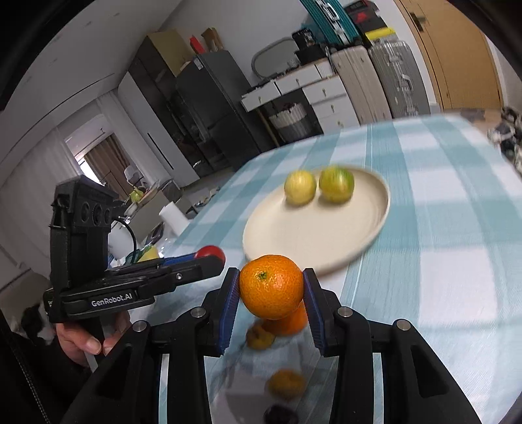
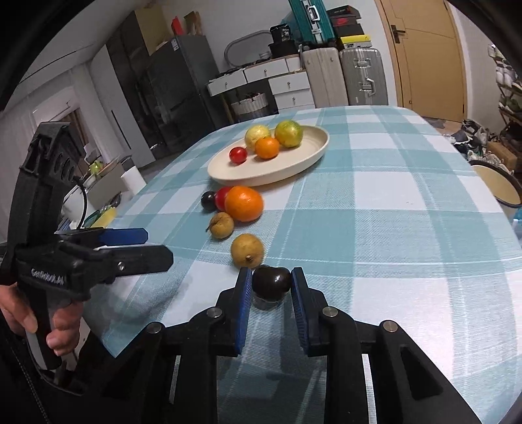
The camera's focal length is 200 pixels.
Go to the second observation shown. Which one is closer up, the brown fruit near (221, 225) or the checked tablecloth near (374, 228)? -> The checked tablecloth.
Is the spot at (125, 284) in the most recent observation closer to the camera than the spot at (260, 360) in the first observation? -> Nope.
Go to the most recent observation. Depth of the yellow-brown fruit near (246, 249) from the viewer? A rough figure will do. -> 15cm.
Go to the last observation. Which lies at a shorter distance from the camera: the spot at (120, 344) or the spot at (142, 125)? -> The spot at (120, 344).
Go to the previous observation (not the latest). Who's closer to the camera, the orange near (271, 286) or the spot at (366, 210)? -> The orange near (271, 286).
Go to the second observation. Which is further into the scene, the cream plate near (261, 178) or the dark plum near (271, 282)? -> The cream plate.
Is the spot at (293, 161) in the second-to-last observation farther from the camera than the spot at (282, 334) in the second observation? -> Yep.
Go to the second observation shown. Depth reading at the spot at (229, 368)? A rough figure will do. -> 11cm.
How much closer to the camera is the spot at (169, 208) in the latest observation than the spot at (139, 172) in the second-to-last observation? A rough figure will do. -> 295cm.
